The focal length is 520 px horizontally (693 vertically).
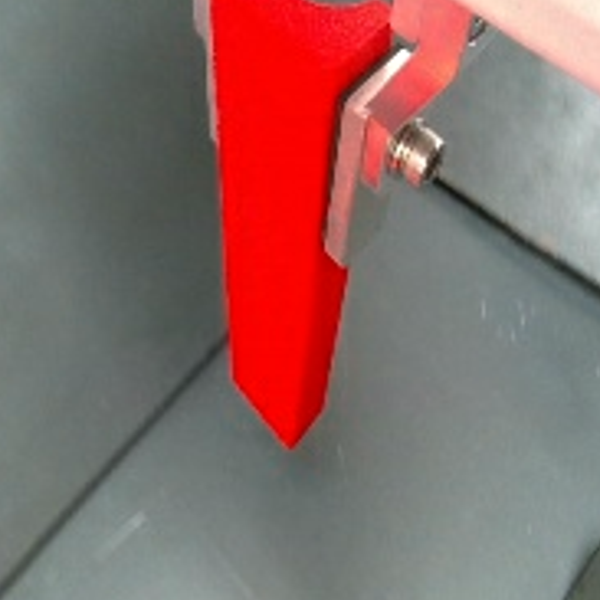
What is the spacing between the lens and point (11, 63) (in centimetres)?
25.1

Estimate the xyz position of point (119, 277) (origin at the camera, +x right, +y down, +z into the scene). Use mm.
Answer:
(-102, -10, 284)

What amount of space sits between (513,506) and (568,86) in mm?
208

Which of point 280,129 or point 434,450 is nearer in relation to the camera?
point 280,129

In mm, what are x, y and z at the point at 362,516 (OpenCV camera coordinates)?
(33, 87, 281)

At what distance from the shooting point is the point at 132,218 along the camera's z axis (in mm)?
288

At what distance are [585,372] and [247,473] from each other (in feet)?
0.68

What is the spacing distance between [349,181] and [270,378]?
103 mm

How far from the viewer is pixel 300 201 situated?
0.492 ft

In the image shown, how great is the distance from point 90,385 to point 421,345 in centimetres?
20.0

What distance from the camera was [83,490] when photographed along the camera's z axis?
10.82 inches

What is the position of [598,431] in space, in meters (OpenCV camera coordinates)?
(0.169, 0.056, 0.306)

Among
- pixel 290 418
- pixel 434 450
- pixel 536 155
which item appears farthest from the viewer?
pixel 536 155

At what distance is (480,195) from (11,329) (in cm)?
30.9

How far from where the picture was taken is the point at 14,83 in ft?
0.82

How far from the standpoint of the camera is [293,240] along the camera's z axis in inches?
6.34

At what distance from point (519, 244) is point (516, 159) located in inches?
1.75

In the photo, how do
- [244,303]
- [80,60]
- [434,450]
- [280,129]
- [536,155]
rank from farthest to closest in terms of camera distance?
[536,155]
[434,450]
[80,60]
[244,303]
[280,129]

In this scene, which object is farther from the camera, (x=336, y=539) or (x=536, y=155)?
(x=536, y=155)

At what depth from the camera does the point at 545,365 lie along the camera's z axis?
325mm

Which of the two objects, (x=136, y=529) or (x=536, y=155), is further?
(x=536, y=155)

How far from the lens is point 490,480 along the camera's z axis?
0.29m

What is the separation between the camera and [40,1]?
0.847 feet
